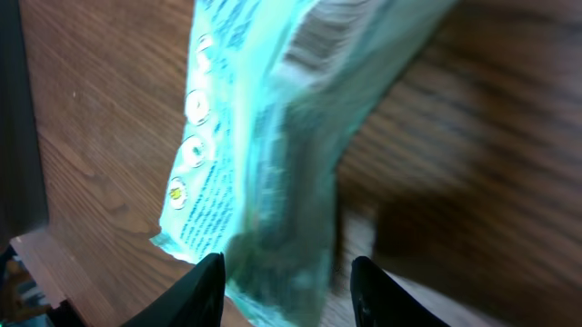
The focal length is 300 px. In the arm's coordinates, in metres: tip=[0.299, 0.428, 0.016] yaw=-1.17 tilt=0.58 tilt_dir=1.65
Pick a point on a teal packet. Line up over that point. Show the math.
Teal packet: pixel (297, 60)
Going straight down, the gripper lands at: (287, 270)
Error right in the image ~ 0.007 m
Error up in the image ~ 0.063 m
Image right, in the arm's axes = (cos(yaw), sin(yaw)) = (cos(-1.17), sin(-1.17)) = (0.390, -0.921)
Image up, in the arm's axes = (-sin(yaw), cos(yaw)) = (0.921, 0.390)
Move = error right * image right + error up * image up = 0.007 * (0.390, -0.921) + 0.063 * (0.921, 0.390) = (0.061, 0.018) m
New position = tip + move = (0.299, 0.428) + (0.061, 0.018) = (0.360, 0.446) m
Length of the move = sqrt(0.061**2 + 0.018**2) = 0.064 m
Lined up already (within 0.02 m)? 0.064 >= 0.02, so no
